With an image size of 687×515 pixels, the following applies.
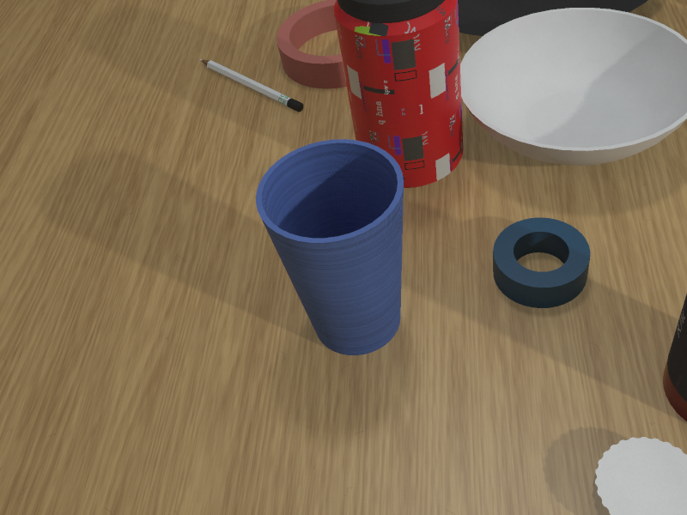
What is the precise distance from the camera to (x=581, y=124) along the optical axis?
54.5 centimetres

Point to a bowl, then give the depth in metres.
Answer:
[577,84], 0.575 metres

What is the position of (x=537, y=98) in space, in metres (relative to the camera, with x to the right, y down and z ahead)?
(0.144, -0.118, 0.572)

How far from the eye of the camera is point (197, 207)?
55.2 cm

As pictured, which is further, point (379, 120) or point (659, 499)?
point (379, 120)

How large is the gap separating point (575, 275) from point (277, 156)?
244 millimetres

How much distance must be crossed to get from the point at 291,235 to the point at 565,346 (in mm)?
173

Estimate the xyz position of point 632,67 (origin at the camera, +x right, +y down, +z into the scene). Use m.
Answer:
(0.210, -0.138, 0.559)

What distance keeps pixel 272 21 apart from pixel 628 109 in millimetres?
331

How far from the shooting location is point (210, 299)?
491 mm

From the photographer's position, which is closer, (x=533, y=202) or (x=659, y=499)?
(x=659, y=499)

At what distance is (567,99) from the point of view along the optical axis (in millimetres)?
566

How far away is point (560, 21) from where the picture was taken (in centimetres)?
57.4

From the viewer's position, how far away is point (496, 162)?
1.765ft

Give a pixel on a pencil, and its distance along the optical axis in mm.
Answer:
(254, 85), 631 mm

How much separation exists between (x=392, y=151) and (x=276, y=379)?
16.8cm

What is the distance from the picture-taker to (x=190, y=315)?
48.5cm

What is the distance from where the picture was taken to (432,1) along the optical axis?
0.433m

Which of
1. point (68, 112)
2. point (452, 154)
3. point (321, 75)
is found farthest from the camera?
point (68, 112)
